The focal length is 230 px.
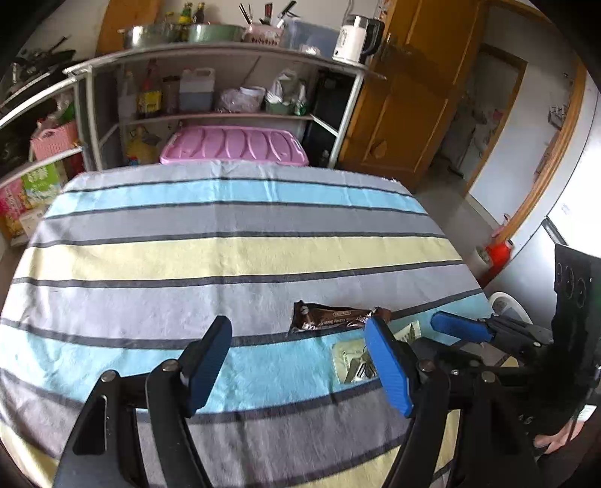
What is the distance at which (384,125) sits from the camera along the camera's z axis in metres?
1.02

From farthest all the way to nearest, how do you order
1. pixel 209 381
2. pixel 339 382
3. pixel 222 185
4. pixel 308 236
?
pixel 222 185, pixel 308 236, pixel 339 382, pixel 209 381

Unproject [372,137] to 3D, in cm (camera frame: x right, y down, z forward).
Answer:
(40.3, -64.0, 106.7)

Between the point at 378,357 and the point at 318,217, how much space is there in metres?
0.19

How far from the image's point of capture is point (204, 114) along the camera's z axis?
81.8cm

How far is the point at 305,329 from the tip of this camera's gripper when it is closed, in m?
0.03

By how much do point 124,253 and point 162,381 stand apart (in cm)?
15.9

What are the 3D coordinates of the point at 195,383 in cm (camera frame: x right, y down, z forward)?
(-3.6, 4.4, 6.7)

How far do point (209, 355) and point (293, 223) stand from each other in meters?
0.18

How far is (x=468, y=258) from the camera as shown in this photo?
34.72 inches

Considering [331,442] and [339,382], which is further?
[339,382]

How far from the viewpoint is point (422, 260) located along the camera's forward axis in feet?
0.82

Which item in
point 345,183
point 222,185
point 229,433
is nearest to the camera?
point 229,433

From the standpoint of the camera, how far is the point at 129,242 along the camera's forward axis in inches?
6.89

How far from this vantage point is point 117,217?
0.19 meters

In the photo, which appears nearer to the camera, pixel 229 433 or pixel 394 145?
pixel 229 433

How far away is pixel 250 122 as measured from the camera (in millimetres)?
965

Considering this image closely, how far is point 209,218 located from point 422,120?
1.41 meters

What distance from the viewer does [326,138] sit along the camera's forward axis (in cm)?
103.2

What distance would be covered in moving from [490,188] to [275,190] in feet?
8.56

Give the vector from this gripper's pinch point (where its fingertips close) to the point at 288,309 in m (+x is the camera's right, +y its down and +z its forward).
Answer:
(-0.006, 0.004, 0.043)

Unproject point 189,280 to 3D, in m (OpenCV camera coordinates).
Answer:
(-0.084, 0.018, 0.168)

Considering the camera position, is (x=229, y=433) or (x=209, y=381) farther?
(x=229, y=433)

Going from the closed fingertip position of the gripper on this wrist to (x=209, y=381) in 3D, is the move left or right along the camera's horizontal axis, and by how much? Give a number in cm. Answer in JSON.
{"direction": "left", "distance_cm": 3.4}

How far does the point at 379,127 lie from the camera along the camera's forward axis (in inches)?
40.34

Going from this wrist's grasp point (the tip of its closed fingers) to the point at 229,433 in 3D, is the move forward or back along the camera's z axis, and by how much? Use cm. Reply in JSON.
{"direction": "back", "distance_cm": 2.6}

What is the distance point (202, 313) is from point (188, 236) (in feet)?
0.26
